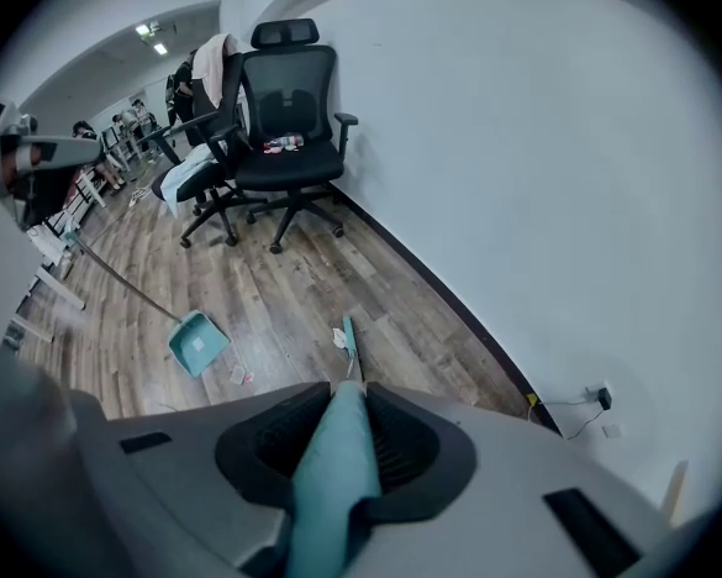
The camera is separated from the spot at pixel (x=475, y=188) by 56.5 centimetres.
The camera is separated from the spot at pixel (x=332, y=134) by 93.3 centimetres.
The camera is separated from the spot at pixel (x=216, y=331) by 72.3 centimetres.
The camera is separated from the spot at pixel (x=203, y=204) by 102.4 centimetres.
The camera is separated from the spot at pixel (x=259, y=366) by 68.8 centimetres.
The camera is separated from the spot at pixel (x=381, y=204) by 102.7 centimetres.
